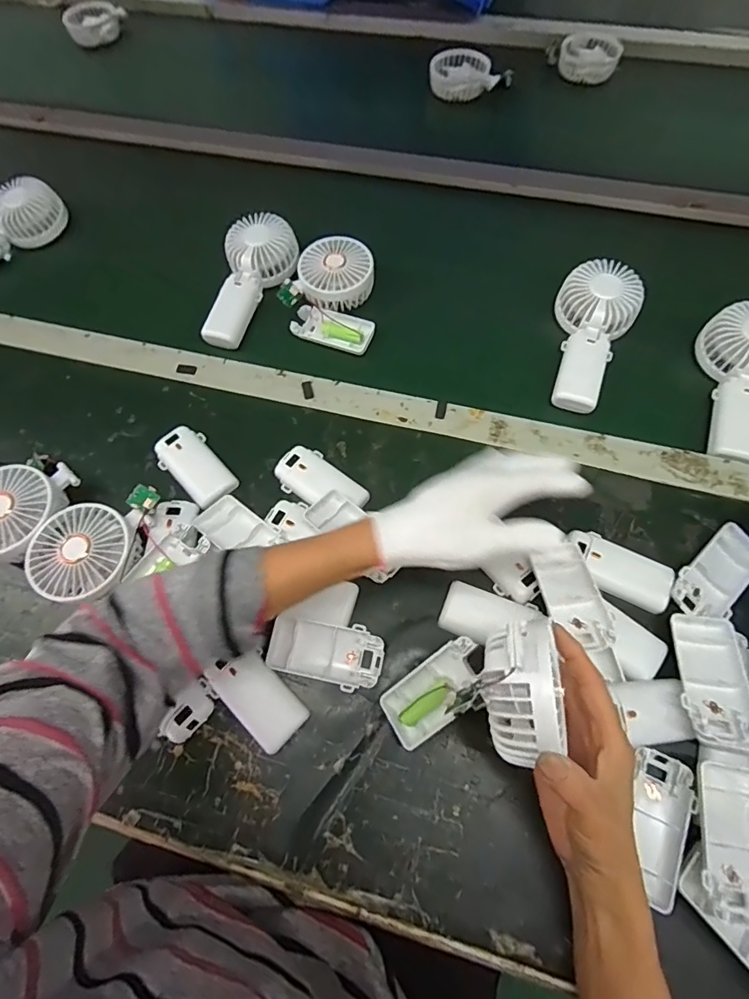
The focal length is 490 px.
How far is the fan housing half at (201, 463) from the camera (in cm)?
48.3
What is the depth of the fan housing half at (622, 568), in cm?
42.6
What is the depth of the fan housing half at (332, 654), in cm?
40.5
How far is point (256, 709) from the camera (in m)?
0.39
